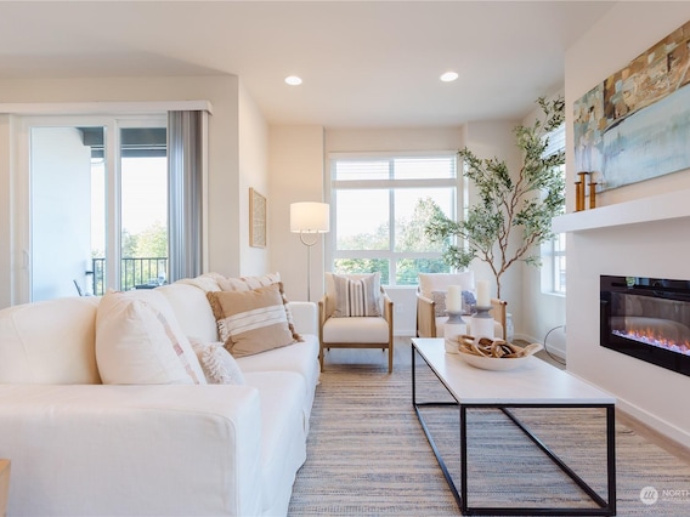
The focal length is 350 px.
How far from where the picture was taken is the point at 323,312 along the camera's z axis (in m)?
3.20

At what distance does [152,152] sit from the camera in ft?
11.0

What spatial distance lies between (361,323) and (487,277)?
2.10m

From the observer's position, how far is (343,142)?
15.4ft

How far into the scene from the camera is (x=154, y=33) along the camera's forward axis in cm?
258

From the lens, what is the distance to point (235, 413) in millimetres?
844

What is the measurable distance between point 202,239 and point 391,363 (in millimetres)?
2073

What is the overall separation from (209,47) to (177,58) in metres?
0.37

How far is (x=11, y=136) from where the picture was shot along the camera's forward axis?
321 cm

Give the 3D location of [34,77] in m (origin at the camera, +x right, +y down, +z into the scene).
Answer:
(-2.88, -1.68, 3.19)

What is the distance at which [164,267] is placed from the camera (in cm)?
331

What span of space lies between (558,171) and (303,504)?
3848mm

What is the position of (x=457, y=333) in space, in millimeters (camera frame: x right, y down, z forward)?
(680, 455, 2111)

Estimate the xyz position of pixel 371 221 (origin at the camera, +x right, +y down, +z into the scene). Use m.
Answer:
(0.36, -0.51, 4.79)

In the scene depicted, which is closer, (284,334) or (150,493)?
(150,493)

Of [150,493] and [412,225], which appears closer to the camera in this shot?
[150,493]

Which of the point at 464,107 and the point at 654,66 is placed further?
the point at 464,107

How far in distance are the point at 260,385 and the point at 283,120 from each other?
3599 millimetres

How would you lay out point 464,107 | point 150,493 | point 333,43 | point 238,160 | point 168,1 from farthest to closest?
point 464,107
point 238,160
point 333,43
point 168,1
point 150,493

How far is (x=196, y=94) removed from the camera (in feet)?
10.5

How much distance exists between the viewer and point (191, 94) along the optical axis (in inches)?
126

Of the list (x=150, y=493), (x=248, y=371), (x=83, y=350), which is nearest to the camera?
(x=150, y=493)

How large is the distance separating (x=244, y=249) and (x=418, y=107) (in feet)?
8.23
